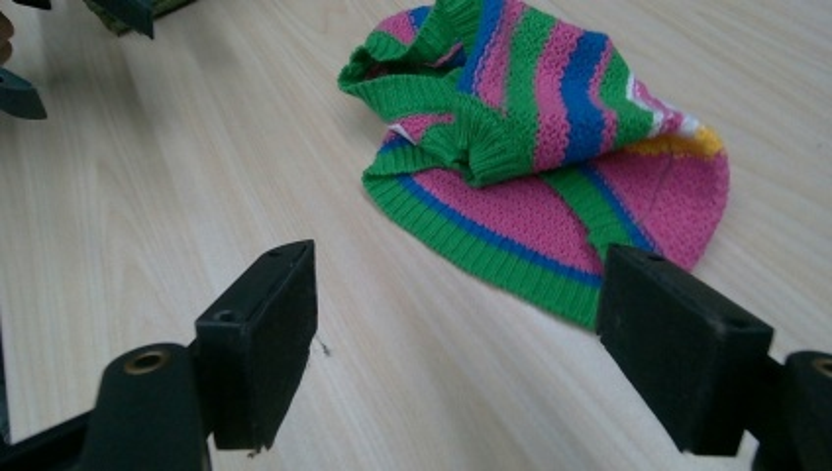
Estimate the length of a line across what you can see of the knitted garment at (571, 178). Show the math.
Real size ≈ 19.3 cm
Edges: (366, 37), (693, 262)
Size in pixels = √((693 − 366)² + (262 − 37)²) = 397 px
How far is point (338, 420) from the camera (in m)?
0.18
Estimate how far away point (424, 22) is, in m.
0.22
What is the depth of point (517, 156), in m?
0.19
